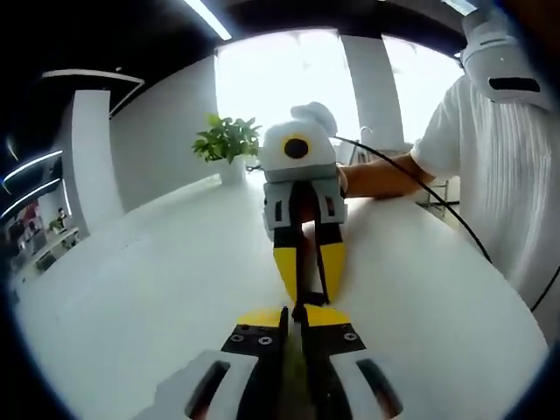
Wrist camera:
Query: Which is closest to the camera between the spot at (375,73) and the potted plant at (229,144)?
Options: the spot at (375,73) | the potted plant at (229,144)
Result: the potted plant at (229,144)
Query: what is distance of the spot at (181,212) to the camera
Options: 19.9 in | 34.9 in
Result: 19.9 in
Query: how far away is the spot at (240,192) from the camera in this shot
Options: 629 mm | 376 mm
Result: 629 mm
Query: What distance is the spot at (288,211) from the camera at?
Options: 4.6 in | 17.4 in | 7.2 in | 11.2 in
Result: 7.2 in
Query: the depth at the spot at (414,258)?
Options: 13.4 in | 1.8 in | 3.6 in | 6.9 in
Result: 6.9 in
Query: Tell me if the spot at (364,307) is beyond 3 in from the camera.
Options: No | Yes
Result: Yes
